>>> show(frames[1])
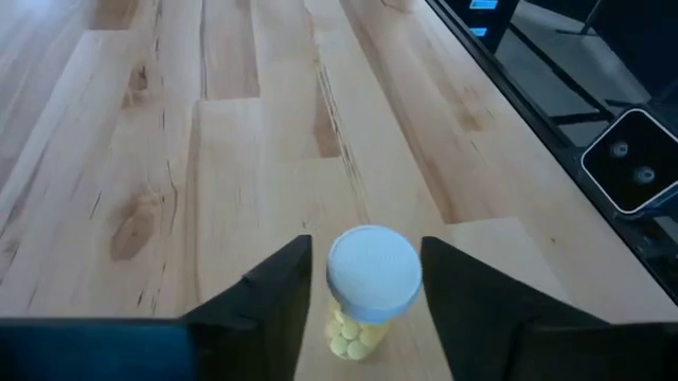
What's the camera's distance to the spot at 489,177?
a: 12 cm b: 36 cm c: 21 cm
c
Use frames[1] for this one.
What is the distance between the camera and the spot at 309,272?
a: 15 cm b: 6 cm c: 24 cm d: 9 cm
d
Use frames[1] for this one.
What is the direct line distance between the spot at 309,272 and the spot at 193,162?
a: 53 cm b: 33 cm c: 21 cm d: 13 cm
d
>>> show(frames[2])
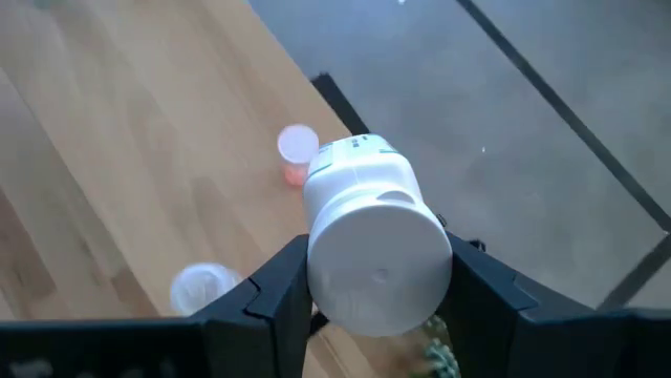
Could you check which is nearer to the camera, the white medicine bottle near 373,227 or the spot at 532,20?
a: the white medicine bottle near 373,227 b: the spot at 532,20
a
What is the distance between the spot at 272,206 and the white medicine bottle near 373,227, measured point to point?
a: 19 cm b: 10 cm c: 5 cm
a
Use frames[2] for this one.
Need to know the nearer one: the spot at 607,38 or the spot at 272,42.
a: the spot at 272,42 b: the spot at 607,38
a
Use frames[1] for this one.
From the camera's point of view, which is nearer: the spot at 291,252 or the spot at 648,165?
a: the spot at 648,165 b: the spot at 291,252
b
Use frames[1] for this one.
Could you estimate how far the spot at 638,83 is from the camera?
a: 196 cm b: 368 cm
a
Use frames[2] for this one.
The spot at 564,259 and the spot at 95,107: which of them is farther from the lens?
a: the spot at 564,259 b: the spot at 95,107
a
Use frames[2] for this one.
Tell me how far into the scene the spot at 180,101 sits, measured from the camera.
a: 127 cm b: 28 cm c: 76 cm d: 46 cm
b
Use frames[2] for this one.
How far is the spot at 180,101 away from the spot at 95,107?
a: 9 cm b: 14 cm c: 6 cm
c
